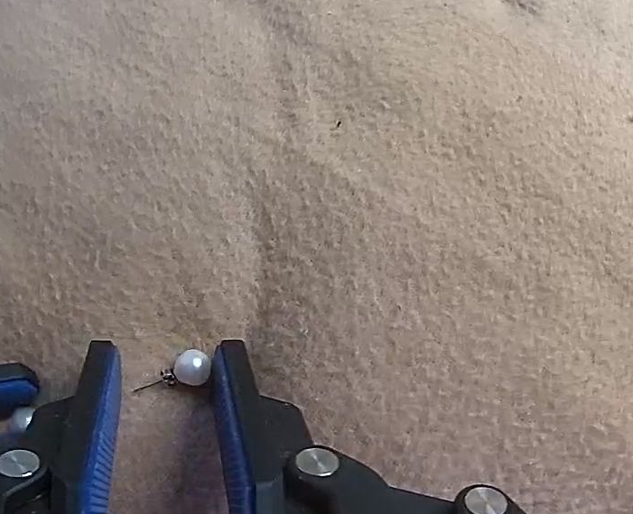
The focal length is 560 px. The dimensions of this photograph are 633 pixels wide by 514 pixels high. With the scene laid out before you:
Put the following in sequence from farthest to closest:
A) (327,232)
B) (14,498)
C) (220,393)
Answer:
(327,232), (220,393), (14,498)

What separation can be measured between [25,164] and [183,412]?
8.3 cm

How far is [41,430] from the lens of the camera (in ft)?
0.274

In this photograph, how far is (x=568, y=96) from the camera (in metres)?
0.138

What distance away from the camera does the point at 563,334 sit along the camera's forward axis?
0.120 meters

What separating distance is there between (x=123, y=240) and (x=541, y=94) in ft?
0.384

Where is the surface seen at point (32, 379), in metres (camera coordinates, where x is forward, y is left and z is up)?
(0.119, 0.067, -0.031)

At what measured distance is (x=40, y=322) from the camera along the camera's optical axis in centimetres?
12.6

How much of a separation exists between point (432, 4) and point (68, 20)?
115 millimetres

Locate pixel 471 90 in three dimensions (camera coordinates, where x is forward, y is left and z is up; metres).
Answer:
(0.139, -0.043, 0.042)

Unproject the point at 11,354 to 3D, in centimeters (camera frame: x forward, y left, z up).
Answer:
(12.4, 7.6, -2.6)

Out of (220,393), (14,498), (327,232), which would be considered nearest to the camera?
(14,498)

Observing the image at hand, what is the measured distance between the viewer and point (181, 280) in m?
0.127

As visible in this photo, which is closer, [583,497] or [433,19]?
[583,497]

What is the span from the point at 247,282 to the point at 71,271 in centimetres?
4.5

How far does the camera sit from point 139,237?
0.131m

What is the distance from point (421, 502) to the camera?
0.264 ft

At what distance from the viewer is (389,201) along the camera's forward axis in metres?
0.131

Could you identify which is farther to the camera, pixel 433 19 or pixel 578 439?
pixel 433 19

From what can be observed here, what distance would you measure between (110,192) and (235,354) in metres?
0.056

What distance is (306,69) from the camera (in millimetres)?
143

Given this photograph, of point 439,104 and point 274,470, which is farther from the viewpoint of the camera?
point 439,104

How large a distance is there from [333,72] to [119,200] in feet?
0.216
